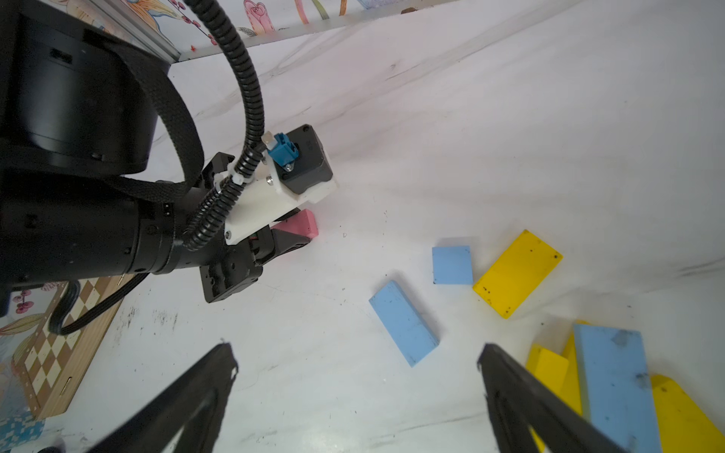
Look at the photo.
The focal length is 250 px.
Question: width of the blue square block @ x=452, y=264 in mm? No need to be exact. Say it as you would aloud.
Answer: Thirty millimetres.

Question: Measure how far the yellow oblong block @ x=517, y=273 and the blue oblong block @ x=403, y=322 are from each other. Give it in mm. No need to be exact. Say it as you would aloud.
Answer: Ninety-six millimetres.

